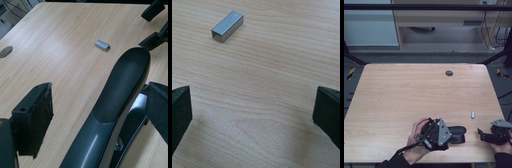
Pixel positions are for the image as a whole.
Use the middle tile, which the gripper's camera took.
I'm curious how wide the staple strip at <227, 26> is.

1.5 cm

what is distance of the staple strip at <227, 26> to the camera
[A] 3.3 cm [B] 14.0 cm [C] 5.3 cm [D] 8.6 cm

[B] 14.0 cm

